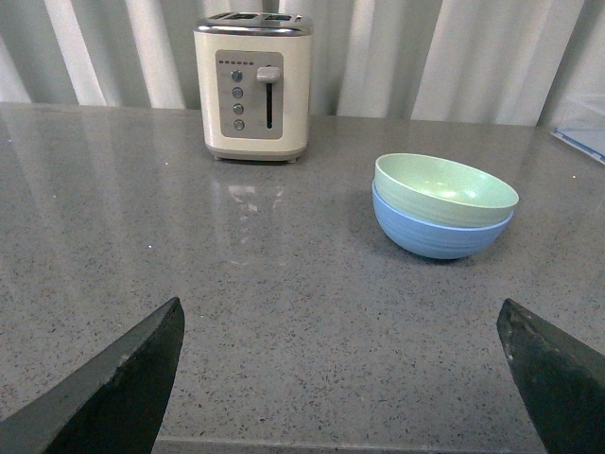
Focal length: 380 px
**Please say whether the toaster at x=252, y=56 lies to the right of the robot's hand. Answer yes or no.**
no

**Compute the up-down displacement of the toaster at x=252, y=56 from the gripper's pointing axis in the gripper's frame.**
2.6 centimeters up

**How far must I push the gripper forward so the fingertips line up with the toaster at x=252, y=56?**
around 43.6 centimeters

